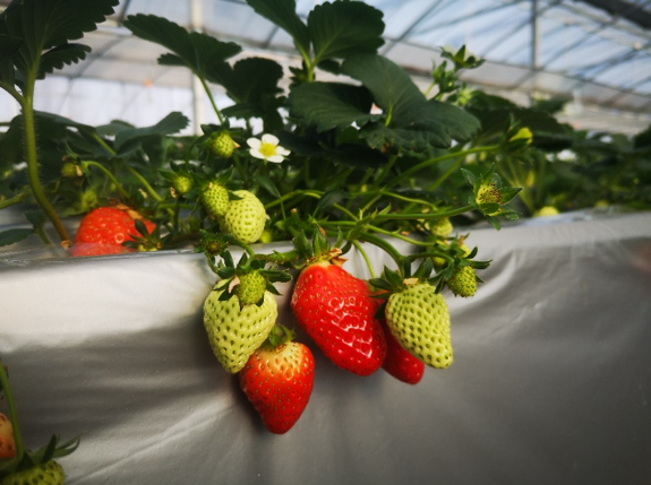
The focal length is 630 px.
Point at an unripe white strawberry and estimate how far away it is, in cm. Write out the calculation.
Pixel: (421, 323)
Endpoints: (404, 289), (443, 367)
Size in pixels = sqrt((443 - 404)^2 + (367 - 289)^2) = 87 px
True size ≈ 3.6 cm
Distance = focal length * true size / size in pixels = 630 * 3.6 / 87 = 26.1 cm
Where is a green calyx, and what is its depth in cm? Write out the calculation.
Pixel: (247, 278)
Endpoints: (213, 269), (290, 279)
Size in pixels = sqrt((290 - 213)^2 + (279 - 269)^2) = 78 px
True size ≈ 2.9 cm
Distance = focal length * true size / size in pixels = 630 * 2.9 / 78 = 23.4 cm
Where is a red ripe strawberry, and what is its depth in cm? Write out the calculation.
Pixel: (340, 317)
Endpoints: (309, 265), (373, 372)
Size in pixels = sqrt((373 - 309)^2 + (372 - 265)^2) = 125 px
True size ≈ 5.2 cm
Distance = focal length * true size / size in pixels = 630 * 5.2 / 125 = 26.2 cm
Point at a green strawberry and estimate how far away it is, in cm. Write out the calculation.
Pixel: (237, 327)
Endpoints: (216, 356), (265, 292)
Size in pixels = sqrt((265 - 216)^2 + (356 - 292)^2) = 81 px
True size ≈ 3.1 cm
Distance = focal length * true size / size in pixels = 630 * 3.1 / 81 = 24.1 cm
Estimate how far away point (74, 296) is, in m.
0.234
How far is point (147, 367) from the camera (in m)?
0.250
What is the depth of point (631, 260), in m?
0.411
